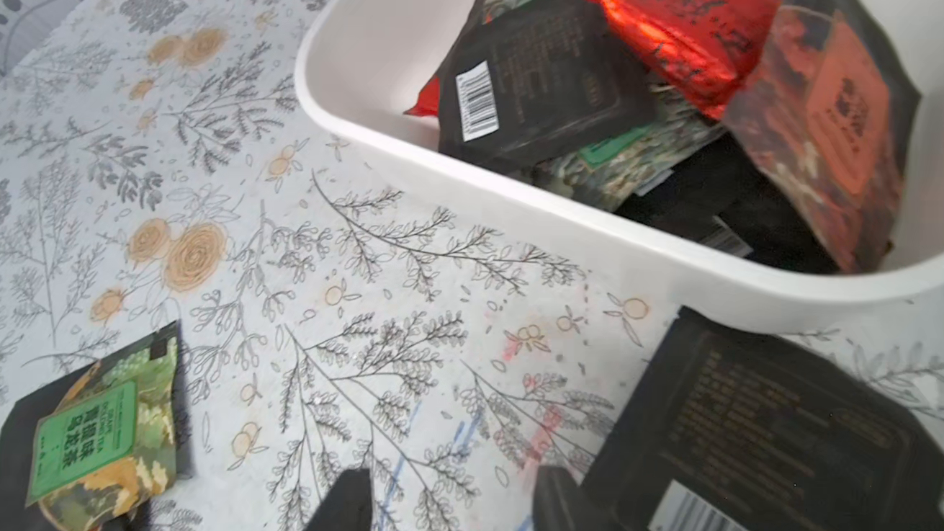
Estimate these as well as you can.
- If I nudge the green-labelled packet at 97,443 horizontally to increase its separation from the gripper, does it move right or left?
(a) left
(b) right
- (a) left
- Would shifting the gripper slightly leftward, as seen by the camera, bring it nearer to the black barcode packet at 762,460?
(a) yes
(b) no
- (b) no
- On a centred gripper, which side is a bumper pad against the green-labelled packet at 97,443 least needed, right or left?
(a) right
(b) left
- (a) right
